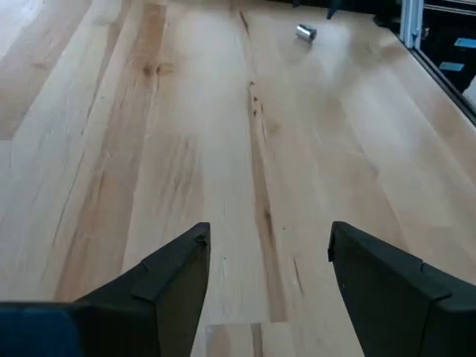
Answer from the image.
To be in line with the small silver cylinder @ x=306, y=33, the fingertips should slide 6.5 centimeters to the right.
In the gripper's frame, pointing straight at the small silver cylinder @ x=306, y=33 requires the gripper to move up.
